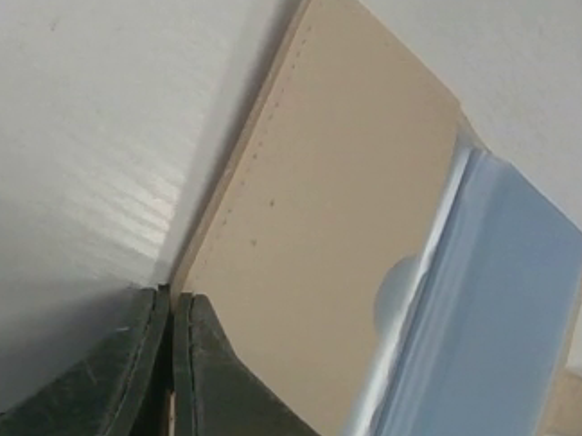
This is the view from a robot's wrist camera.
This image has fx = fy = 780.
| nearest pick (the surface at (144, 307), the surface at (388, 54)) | the surface at (144, 307) |
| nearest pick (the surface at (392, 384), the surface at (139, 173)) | the surface at (139, 173) |
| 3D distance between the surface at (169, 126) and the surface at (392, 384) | 9.3 centimeters |
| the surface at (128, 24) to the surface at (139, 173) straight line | 2.8 centimeters |
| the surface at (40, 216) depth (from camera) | 13.2 centimeters |
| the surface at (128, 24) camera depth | 14.2 centimeters |
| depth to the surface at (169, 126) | 15.0 centimeters |
